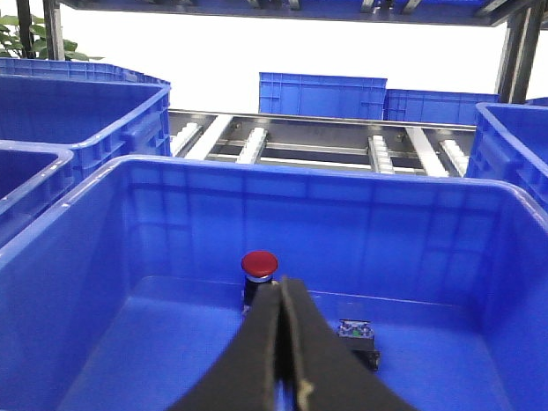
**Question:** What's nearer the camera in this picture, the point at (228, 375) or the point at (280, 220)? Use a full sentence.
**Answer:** Looking at the point at (228, 375) and the point at (280, 220), what sits nearer the lens is the point at (228, 375).

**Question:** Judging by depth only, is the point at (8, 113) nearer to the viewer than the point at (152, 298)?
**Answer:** Nope.

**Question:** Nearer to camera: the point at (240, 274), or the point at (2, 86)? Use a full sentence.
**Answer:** Comparing the point at (240, 274) and the point at (2, 86), the smaller distance from the camera belongs to the point at (240, 274).

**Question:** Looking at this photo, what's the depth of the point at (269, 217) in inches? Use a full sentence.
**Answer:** The distance between the lens and the point at (269, 217) is 18.6 inches.

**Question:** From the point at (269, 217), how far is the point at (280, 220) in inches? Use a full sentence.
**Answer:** Measured point to point, the point at (269, 217) and the point at (280, 220) are 0.5 inches apart.

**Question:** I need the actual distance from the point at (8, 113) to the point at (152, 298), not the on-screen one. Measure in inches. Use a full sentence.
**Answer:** As the crow flies, the point at (8, 113) to the point at (152, 298) is 20.7 inches.

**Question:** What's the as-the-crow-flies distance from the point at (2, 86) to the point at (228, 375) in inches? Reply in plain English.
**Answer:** Straight-line distance, the point at (2, 86) to the point at (228, 375): 34.4 inches.

